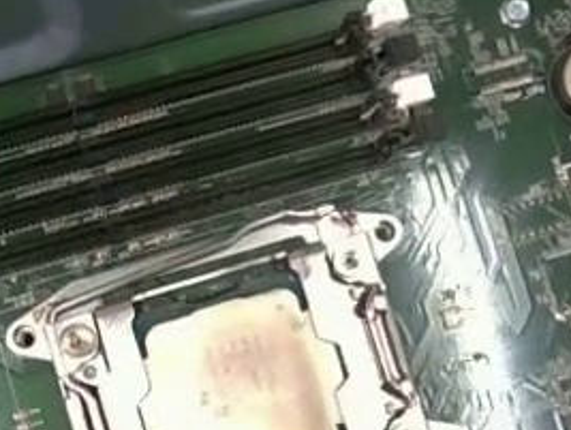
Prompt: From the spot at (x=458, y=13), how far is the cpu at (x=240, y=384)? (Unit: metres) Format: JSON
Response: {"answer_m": 0.116}

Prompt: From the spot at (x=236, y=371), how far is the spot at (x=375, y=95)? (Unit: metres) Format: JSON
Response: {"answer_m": 0.078}

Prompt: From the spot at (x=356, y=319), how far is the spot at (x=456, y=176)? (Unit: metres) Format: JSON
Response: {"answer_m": 0.048}

